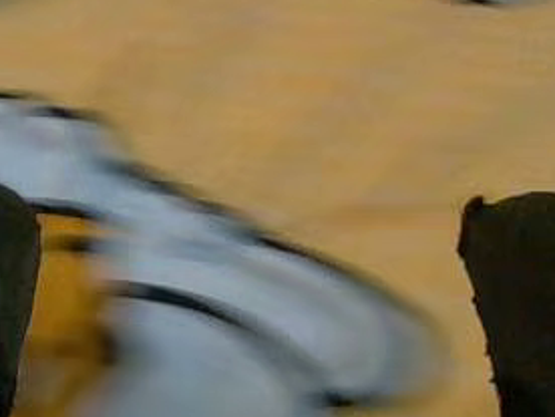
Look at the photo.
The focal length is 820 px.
I'd like to know which is nearer the camera: the point at <53, 194> or the point at <535, 355>. Reply in plain English.
Of the point at <53, 194> and the point at <535, 355>, nearest the camera position is the point at <535, 355>.
Estimate the camera's range to the point at <371, 343>. A rough figure will do. Reply in plain English.
From the viewpoint of this photo, the point at <371, 343> is 248 mm away.
depth from camera for the point at <519, 109>
A rough figure will do. Reply in plain English.
From where the picture was taken, the point at <519, 109> is about 315 mm away.
I want to know how far the point at <503, 319> is from the camera. A rough figure will do. Reply in plain English.
Judging by eye, the point at <503, 319> is 96 mm from the camera.
